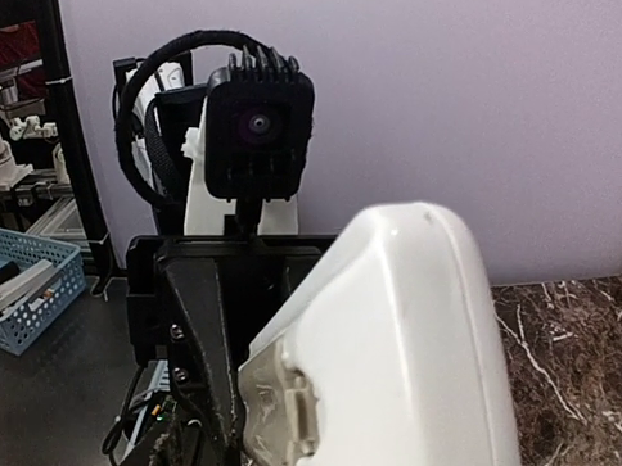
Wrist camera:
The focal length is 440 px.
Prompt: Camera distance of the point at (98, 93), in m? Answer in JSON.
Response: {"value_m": 0.583}

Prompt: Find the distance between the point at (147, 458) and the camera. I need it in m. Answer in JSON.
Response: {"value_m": 0.071}

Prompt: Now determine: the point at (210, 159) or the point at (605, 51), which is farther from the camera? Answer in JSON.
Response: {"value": "point at (605, 51)"}

